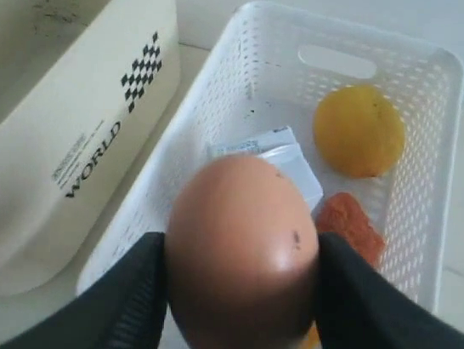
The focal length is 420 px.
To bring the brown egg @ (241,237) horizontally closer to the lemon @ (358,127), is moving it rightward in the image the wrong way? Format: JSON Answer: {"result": "no"}
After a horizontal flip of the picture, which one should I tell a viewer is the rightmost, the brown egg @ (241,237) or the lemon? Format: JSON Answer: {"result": "the brown egg"}
